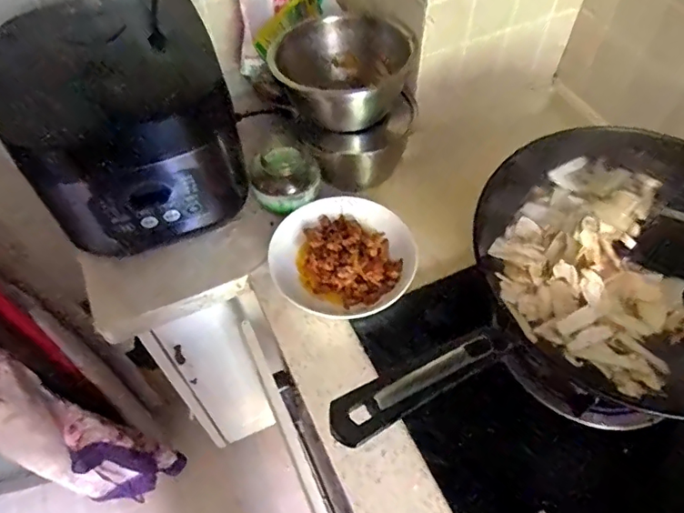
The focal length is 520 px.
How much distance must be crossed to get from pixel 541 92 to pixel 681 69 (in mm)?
214

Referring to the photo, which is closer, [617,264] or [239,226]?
[617,264]

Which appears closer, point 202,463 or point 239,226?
point 239,226

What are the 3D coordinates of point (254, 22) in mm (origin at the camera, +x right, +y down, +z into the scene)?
(-137, -367, 807)

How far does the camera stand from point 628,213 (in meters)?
0.574

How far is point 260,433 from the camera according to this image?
1248 millimetres

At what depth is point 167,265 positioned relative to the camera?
0.721 meters

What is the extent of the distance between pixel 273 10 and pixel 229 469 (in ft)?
3.279

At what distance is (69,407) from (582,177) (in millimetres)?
879

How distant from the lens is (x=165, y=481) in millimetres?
1230

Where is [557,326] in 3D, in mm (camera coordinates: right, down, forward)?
(234, 77, 561)

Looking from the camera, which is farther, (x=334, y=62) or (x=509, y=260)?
(x=334, y=62)

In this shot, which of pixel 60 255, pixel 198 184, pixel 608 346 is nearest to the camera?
pixel 608 346

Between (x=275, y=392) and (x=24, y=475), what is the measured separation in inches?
40.67

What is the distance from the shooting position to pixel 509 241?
596mm

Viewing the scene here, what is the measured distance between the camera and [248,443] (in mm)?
1245

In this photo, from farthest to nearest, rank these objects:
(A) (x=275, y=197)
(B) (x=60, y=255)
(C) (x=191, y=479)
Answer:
(C) (x=191, y=479), (B) (x=60, y=255), (A) (x=275, y=197)

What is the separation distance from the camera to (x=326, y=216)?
74.4 centimetres

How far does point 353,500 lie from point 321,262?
0.933ft

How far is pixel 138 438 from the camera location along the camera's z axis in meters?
1.029

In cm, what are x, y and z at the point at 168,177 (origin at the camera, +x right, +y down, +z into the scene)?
(-20.1, -9.1, 59.7)

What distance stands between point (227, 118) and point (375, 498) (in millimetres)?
471

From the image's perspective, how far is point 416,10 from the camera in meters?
0.685
